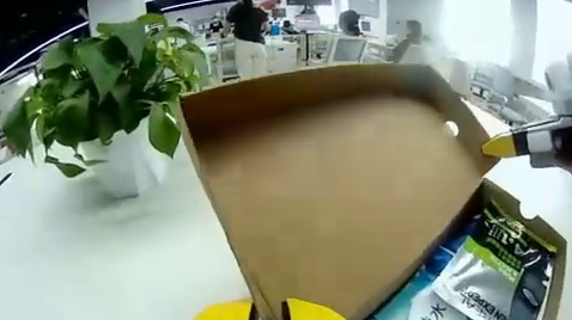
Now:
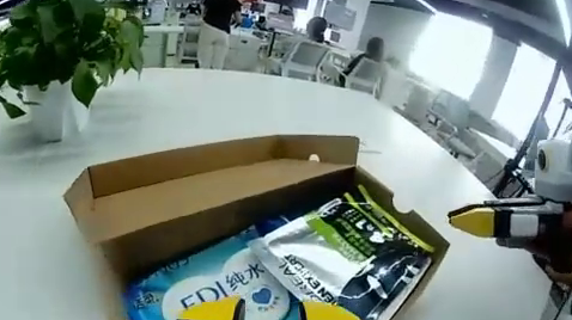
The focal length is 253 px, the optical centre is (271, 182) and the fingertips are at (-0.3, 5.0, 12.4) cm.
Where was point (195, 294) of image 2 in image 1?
out of view
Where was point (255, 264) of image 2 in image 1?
[436, 304]
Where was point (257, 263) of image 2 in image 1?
[439, 302]
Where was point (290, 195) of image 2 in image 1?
[450, 225]
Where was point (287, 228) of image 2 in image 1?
[455, 261]
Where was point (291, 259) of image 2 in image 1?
[468, 292]
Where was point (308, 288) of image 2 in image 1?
[487, 315]
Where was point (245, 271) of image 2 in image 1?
[431, 314]
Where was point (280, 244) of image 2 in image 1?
[455, 278]
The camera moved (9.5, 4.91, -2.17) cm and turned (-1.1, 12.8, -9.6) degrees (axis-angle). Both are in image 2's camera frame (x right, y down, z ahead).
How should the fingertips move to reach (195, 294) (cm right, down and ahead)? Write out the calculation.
Same point in image 1: out of view, so can't triangulate
Estimated depth ≈ 18.0 cm
Right of the camera ≈ -6.0 cm
Down from the camera ≈ 8.9 cm
Offset = (right, down, depth) - fingertips = (-6.0, 8.9, 18.0) - (-0.3, 5.0, 12.4) = (-5.7, 3.9, 5.6) cm
Would the fingertips close on that exact spot? no
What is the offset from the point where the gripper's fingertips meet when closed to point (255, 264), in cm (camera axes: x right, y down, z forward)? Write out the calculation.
Same point in image 1: (436, 304)
Lens distortion: too large to triangulate
Estimated depth ≈ 20.9 cm
Right of the camera ≈ -1.4 cm
Down from the camera ≈ 7.1 cm
Offset = (right, down, depth) - fingertips = (-1.4, 7.1, 20.9) - (-0.3, 5.0, 12.4) = (-1.1, 2.1, 8.5) cm
Would the fingertips close on that exact spot? no
